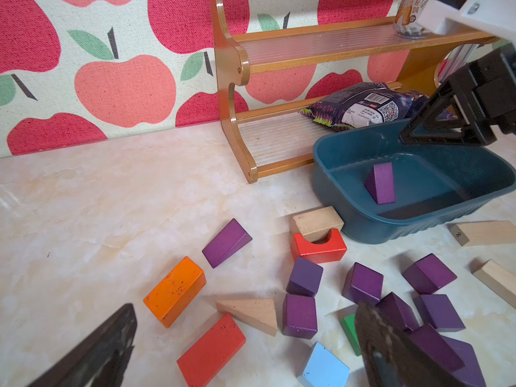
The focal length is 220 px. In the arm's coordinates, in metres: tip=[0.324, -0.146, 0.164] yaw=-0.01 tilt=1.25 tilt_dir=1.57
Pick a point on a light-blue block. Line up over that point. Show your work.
Light-blue block: pixel (325, 371)
Spot straight below the gripper: (244, 368)
Gap right in the picture ≈ 0.067 m
Gap up in the picture ≈ -0.006 m
Picture right, in the arm's axes = (cos(yaw), sin(yaw)) = (cos(-0.01), sin(-0.01)) = (1.000, -0.010)
Picture up, in the arm's axes = (-sin(yaw), cos(yaw)) = (0.010, 1.000)
Move = gap right × picture right + gap up × picture up = 0.067 × (1.000, -0.010) + (-0.006) × (0.010, 1.000) = (0.067, -0.007) m
Goal = tip + move = (0.324, -0.146) + (0.067, -0.007) = (0.391, -0.153) m
Distance to move = √(0.067² + (-0.007)²) = 0.067 m
Already lined up (within 0.02 m)? 0.067 ≥ 0.02, so no
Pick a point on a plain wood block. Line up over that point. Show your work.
Plain wood block: pixel (254, 311)
Spot straight below the gripper: (244, 368)
Gap right in the picture ≈ 0.010 m
Gap up in the picture ≈ 0.038 m
Picture right, in the arm's axes = (cos(yaw), sin(yaw)) = (cos(-0.01), sin(-0.01)) = (1.000, -0.010)
Picture up, in the arm's axes = (-sin(yaw), cos(yaw)) = (0.010, 1.000)
Move = gap right × picture right + gap up × picture up = 0.010 × (1.000, -0.010) + 0.038 × (0.010, 1.000) = (0.010, 0.038) m
Goal = tip + move = (0.324, -0.146) + (0.010, 0.038) = (0.334, -0.108) m
Distance to move = √(0.010² + 0.038²) = 0.039 m
Already lined up (within 0.02 m)? 0.039 ≥ 0.02, so no
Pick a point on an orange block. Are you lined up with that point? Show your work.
Orange block: pixel (170, 297)
Spot straight below the gripper: (244, 368)
Gap right in the picture ≈ -0.076 m
Gap up in the picture ≈ 0.050 m
Picture right, in the arm's axes = (cos(yaw), sin(yaw)) = (cos(-0.01), sin(-0.01)) = (1.000, -0.010)
Picture up, in the arm's axes = (-sin(yaw), cos(yaw)) = (0.010, 1.000)
Move = gap right × picture right + gap up × picture up = -0.076 × (1.000, -0.010) + 0.050 × (0.010, 1.000) = (-0.075, 0.051) m
Goal = tip + move = (0.324, -0.146) + (-0.075, 0.051) = (0.249, -0.095) m
Distance to move = √((-0.075)² + 0.051²) = 0.091 m
Lined up (within 0.02 m)? 0.091 ≥ 0.02, so no
